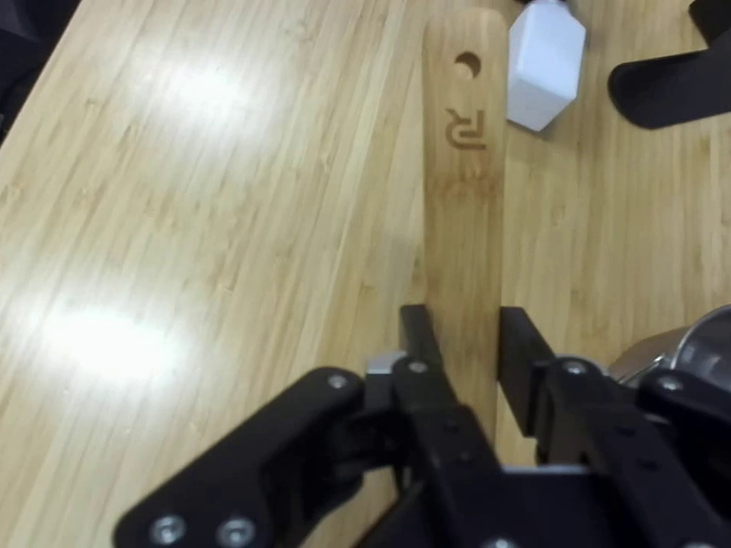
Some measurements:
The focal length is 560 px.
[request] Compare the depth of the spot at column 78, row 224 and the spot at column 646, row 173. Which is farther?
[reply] spot at column 646, row 173
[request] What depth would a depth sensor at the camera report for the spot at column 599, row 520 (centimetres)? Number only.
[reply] 8.5
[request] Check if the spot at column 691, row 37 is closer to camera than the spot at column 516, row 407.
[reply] no
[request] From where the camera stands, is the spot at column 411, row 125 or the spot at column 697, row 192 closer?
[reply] spot at column 411, row 125
